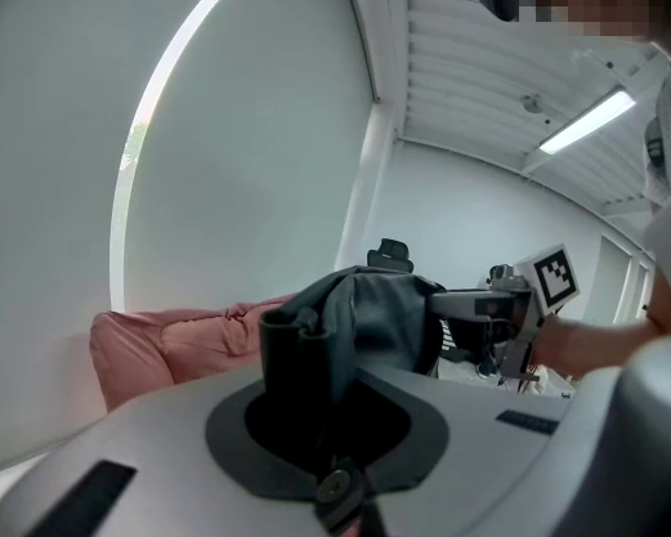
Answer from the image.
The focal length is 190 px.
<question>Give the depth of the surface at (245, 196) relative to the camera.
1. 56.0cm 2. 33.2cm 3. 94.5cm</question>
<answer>1.</answer>
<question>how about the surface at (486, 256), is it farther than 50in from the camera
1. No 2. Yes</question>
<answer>2.</answer>
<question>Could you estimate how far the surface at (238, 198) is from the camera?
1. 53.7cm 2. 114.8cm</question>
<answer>1.</answer>
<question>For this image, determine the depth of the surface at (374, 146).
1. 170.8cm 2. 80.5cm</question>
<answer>1.</answer>
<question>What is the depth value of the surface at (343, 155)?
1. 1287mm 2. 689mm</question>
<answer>1.</answer>
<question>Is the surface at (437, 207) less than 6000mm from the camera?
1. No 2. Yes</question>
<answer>2.</answer>
